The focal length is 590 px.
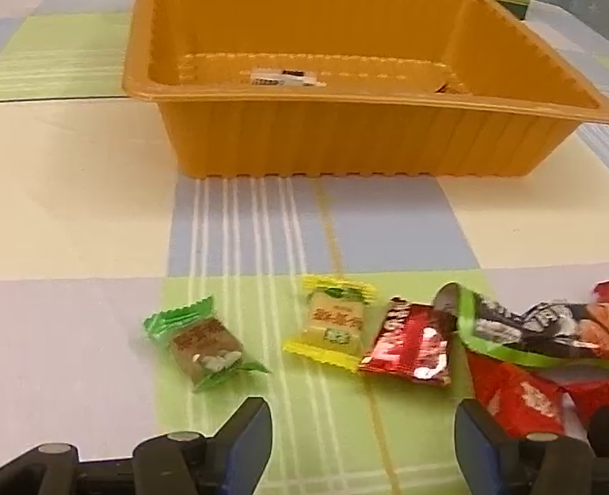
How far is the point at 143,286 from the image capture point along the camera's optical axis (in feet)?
0.812

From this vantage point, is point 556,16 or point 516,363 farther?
point 556,16

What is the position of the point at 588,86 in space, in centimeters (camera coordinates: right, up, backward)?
(17.6, 10.3, -33.1)

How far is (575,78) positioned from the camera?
13.27 inches

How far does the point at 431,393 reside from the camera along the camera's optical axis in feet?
0.715

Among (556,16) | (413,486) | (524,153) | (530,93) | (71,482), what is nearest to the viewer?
(71,482)

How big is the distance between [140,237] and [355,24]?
0.874ft

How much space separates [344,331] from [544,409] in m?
0.080

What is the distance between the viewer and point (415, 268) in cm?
27.7

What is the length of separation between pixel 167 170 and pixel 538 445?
26.1 cm

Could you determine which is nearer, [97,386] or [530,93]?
[97,386]

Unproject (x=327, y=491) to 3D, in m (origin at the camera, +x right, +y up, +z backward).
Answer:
(0.006, -0.080, -0.183)

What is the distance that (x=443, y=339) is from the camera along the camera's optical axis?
0.219m

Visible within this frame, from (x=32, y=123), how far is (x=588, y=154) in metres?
0.386

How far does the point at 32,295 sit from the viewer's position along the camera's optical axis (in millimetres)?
234

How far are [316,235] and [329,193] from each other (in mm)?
37

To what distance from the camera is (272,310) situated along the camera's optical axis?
0.245 metres

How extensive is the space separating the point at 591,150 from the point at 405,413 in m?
0.299

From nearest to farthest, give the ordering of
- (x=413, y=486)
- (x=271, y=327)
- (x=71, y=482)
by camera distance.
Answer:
(x=71, y=482), (x=413, y=486), (x=271, y=327)

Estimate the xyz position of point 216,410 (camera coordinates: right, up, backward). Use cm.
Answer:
(-3.2, -5.7, -20.3)

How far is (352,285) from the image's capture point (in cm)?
24.7

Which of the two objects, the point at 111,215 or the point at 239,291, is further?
the point at 111,215

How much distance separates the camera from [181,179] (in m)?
0.311
